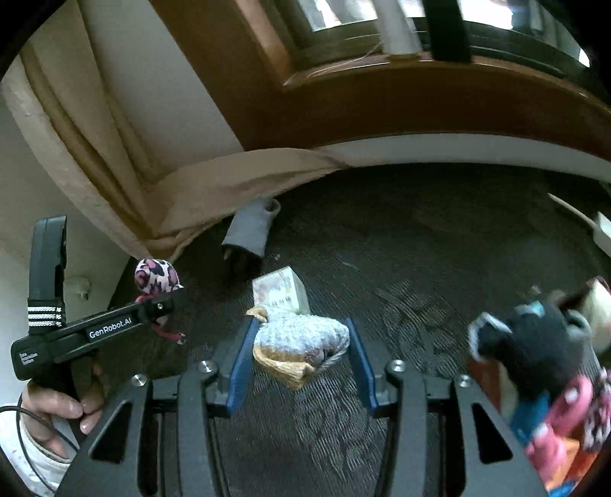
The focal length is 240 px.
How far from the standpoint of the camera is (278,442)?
17.9 cm

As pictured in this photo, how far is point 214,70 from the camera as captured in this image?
0.236 m

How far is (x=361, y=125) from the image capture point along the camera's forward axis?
28.7 centimetres

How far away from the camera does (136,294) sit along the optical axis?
1.308ft

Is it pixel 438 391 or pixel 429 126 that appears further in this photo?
pixel 429 126

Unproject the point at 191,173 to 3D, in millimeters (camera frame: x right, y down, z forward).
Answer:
(-195, -156, 366)

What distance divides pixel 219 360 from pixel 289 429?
166 mm

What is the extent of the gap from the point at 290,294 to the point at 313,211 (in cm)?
15.1

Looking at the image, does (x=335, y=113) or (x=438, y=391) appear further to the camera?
(x=335, y=113)

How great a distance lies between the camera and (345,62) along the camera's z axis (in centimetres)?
23.6

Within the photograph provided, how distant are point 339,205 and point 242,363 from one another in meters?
0.271

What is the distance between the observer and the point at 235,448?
0.185 metres

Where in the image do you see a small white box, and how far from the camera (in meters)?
[280,293], 0.222 meters

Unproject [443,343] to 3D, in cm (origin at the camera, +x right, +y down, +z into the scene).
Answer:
(13.0, 7.5, 17.7)

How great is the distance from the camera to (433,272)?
0.216 meters

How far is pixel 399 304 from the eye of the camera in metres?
0.214

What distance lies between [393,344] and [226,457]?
21.7 cm

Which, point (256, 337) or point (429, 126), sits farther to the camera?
point (429, 126)

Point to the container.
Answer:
(488, 377)
